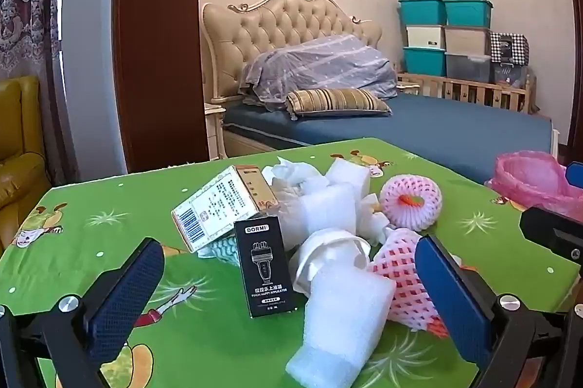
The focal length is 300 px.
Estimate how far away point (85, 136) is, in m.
1.344
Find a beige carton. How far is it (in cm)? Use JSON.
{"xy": [220, 207], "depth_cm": 28.0}
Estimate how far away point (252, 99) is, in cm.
201.3
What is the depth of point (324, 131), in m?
1.421
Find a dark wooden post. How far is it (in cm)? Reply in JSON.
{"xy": [162, 5], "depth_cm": 75.7}
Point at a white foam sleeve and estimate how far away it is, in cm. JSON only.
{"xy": [342, 326], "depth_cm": 17.8}
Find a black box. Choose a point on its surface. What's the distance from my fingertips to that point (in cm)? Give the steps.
Where the fingertips would meet: pixel (290, 234), depth ≈ 13.1 cm
Black box: pixel (262, 267), depth ≈ 23.6 cm
Ahead = object depth − fingertip depth = 23.6 − 13.1 = 10.5 cm
Right of the fingertips ≈ -2.3 cm
Down from the fingertips ≈ 5.7 cm
Distance = √(ahead² + right² + down²) = √(10.5² + (-2.3)² + 5.7²) = 12.2 cm
